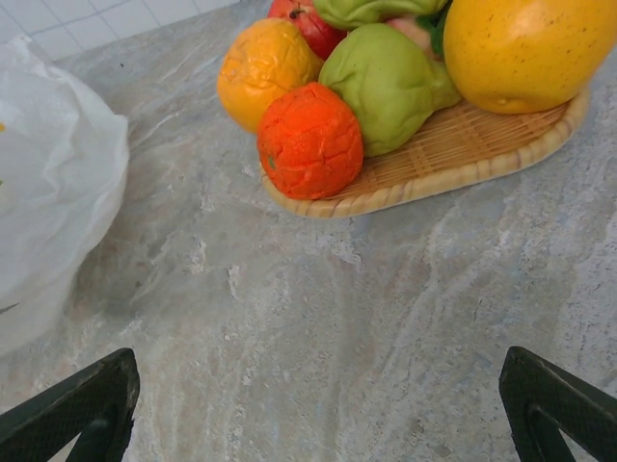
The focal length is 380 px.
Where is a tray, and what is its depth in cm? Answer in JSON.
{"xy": [453, 173], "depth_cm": 19.7}
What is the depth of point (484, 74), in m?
0.18
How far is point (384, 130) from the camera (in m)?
0.21
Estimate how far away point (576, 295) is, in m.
0.17
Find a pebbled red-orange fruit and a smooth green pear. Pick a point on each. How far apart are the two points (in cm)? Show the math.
Pebbled red-orange fruit: at (308, 140), depth ≈ 18.8 cm
Smooth green pear: at (387, 88), depth ≈ 19.9 cm
Gap in the image plane ≈ 5.1 cm
Depth gap = 19.9 - 18.8 = 1.1 cm
Total distance = √(gap in the image plane² + depth gap²) = √(5.1² + 1.1²) = 5.2 cm
